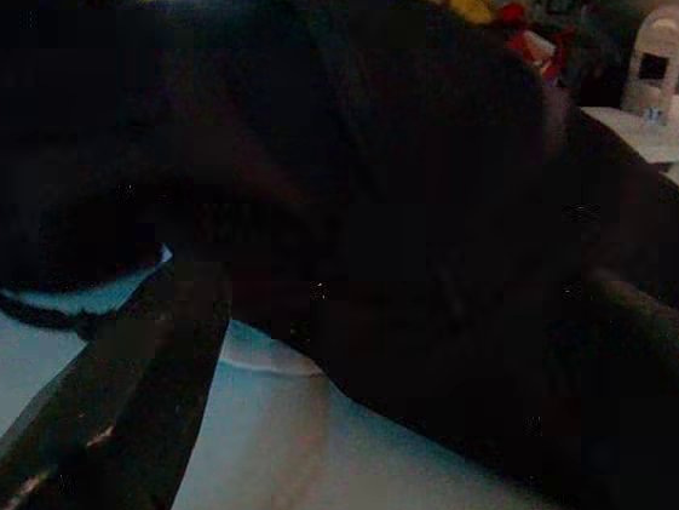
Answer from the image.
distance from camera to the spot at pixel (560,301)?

9.3 cm

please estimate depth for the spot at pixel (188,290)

8.2 cm

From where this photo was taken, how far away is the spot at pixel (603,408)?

7.9 cm

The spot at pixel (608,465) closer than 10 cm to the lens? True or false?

True

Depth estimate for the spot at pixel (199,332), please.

7.7 cm

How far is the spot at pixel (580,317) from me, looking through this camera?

8.8 cm

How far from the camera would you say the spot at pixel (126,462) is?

5.9 cm

